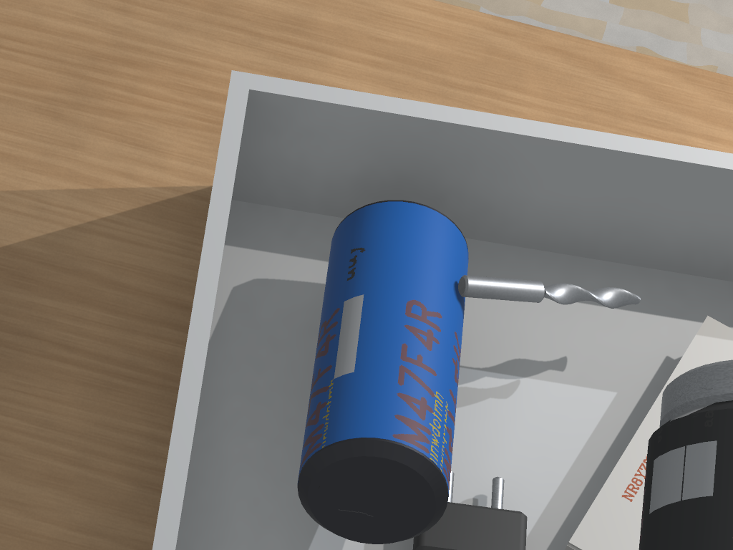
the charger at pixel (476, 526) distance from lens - 98.2cm.
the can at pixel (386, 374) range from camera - 94.5cm.
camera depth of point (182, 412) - 92.6cm.
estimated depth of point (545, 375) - 104.1cm.
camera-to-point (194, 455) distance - 100.0cm.
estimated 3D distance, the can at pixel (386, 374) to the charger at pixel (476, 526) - 7.5cm.
